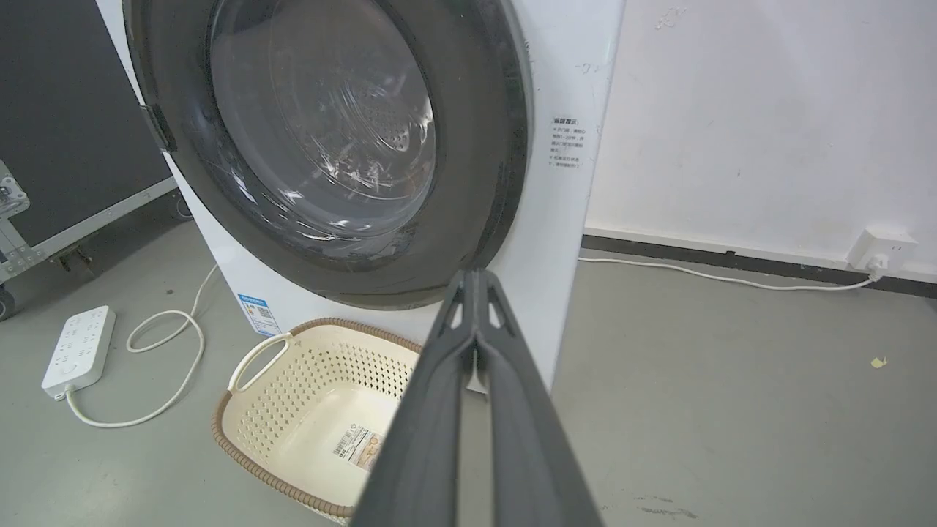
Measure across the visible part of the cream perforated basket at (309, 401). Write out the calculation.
True size ≈ 25.3 cm
Opposite edges: (273, 487), (344, 320)
Size in the image = √((344 - 273)² + (487 - 320)²) = 181 px
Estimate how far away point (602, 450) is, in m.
0.565
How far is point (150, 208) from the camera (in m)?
1.203
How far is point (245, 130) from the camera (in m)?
0.469
